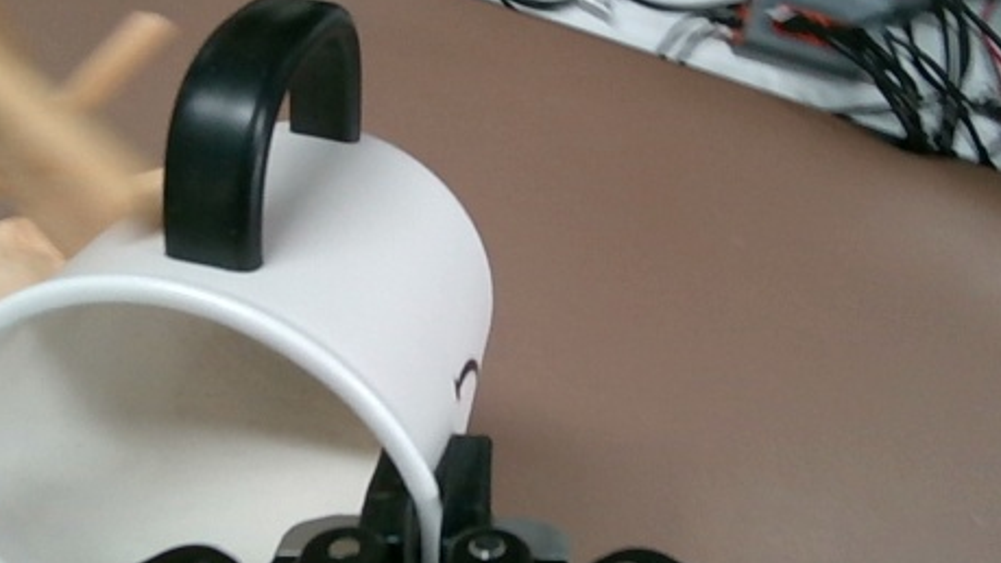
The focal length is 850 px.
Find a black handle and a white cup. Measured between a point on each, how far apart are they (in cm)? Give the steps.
Black handle: at (286, 44), depth ≈ 13.7 cm
White cup: at (149, 402), depth ≈ 19.3 cm
Difference in the image plane ≈ 8.5 cm
Depth difference = 19.3 - 13.7 = 5.6 cm
Total distance = √(difference in the image plane² + depth difference²) = √(8.5² + 5.6²) = 10.2 cm
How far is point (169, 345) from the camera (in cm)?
20.0
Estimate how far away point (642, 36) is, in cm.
59.0
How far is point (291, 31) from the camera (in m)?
0.14
